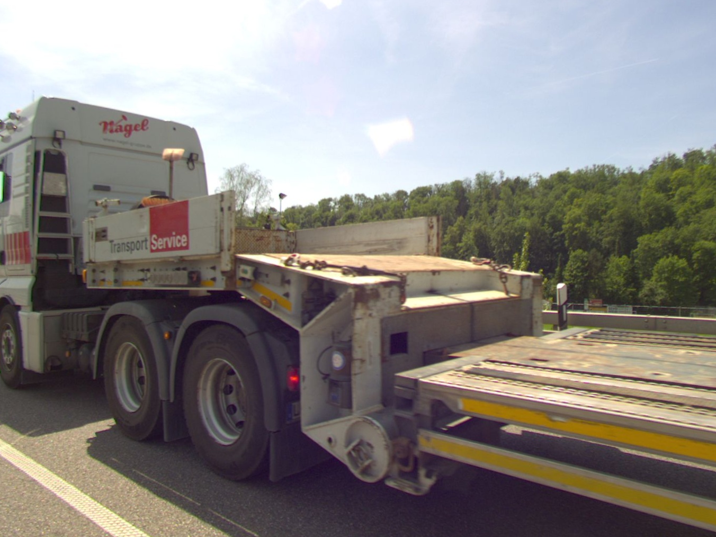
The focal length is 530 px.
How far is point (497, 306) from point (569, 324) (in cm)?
31

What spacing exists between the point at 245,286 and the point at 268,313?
2049 millimetres

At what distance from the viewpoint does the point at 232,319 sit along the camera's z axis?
6.05 m

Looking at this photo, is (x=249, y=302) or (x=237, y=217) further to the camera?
(x=249, y=302)

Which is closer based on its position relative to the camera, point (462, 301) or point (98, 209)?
point (462, 301)

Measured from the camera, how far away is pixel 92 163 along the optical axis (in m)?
5.28

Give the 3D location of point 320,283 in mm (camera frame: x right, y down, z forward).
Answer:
(-219, 85, 3074)

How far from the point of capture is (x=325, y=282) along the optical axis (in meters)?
2.95

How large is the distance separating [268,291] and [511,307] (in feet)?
5.26

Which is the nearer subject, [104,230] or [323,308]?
[323,308]

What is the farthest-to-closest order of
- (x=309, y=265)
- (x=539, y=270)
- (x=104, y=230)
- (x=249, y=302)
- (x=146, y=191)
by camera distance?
1. (x=146, y=191)
2. (x=104, y=230)
3. (x=249, y=302)
4. (x=309, y=265)
5. (x=539, y=270)

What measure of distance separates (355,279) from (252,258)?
0.88m

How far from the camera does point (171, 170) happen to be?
6.04m

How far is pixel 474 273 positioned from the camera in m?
2.45

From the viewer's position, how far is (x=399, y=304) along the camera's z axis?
262cm

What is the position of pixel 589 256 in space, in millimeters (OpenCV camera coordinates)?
(1861, -92, 4227)

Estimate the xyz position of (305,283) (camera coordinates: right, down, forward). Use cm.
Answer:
(-30, 8, 308)

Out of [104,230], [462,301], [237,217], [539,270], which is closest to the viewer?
[539,270]

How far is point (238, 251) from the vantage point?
3.47 metres

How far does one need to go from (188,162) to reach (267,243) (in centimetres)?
351

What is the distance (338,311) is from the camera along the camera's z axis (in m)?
4.06

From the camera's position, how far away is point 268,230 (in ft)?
10.7

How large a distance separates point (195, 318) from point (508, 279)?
15.0ft
